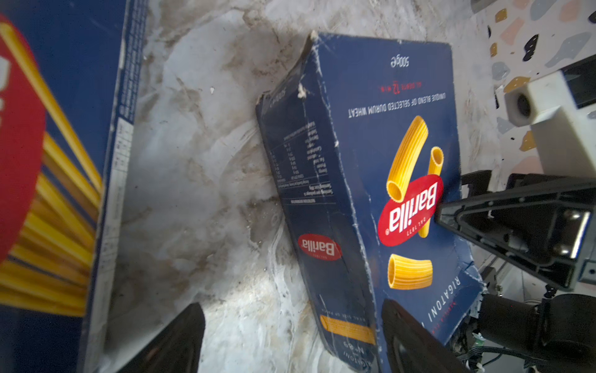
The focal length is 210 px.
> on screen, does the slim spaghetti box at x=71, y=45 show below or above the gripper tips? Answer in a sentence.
The slim spaghetti box at x=71, y=45 appears above the gripper tips in the photo.
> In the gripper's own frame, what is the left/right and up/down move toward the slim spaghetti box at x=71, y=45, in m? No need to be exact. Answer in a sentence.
The in-plane displacement from the gripper axis to the slim spaghetti box at x=71, y=45 amounts to 0.08 metres to the left and 0.10 metres up.
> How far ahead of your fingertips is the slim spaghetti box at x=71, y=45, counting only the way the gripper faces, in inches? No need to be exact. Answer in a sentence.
Along the gripper's pointing direction, the slim spaghetti box at x=71, y=45 lies ahead of the fingertips by 1 inch.
